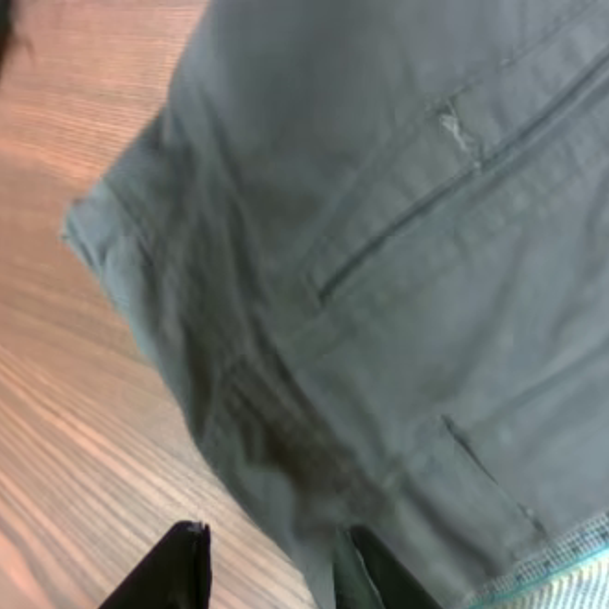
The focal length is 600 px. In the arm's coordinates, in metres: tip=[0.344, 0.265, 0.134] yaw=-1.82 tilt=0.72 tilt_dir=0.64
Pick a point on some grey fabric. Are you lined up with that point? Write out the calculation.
Grey fabric: at (467, 237)
Spot straight below the gripper: (501, 429)
Offset right in the image ≈ -0.012 m
Offset up in the image ≈ 0.070 m
Image right, in the arm's axes = (cos(yaw), sin(yaw)) = (cos(-1.82), sin(-1.82)) = (-0.247, -0.969)
Image up, in the arm's axes = (-sin(yaw), cos(yaw)) = (0.969, -0.247)
Move = offset right × image right + offset up × image up = -0.012 × (-0.247, -0.969) + 0.070 × (0.969, -0.247) = (0.071, -0.006) m
Goal = tip + move = (0.344, 0.265) + (0.071, -0.006) = (0.415, 0.259) m
Length of the move = √(0.071² + (-0.006)²) = 0.071 m
Lined up (within 0.02 m)? 0.071 ≥ 0.02, so no
